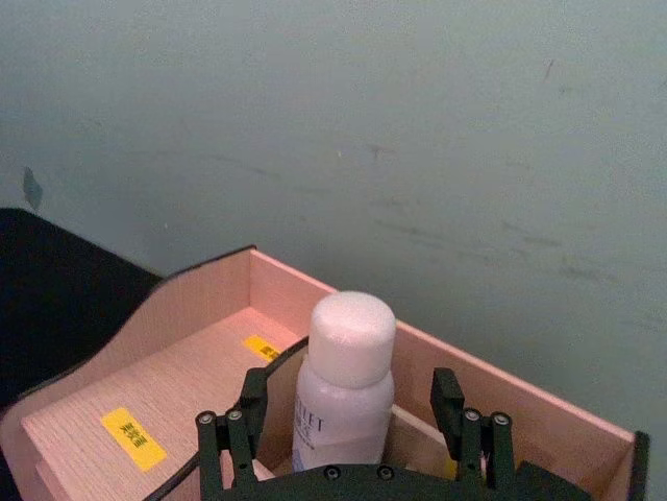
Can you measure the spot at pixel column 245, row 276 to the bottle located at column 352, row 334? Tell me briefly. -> About 0.199 m, straight-line.
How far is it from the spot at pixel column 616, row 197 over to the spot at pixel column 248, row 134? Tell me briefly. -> Straight line: 0.298 m.
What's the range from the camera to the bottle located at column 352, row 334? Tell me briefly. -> Roughly 0.155 m from the viewpoint.
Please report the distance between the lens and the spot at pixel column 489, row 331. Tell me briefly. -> Roughly 0.323 m from the viewpoint.
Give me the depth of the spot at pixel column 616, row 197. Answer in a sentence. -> It's 0.247 m away.
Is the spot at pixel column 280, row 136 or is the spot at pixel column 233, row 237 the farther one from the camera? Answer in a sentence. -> It would be the spot at pixel column 233, row 237.
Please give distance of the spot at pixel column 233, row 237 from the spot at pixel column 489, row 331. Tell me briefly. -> approx 0.274 m
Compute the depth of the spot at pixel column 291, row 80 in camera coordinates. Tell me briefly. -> Approximately 0.342 m.
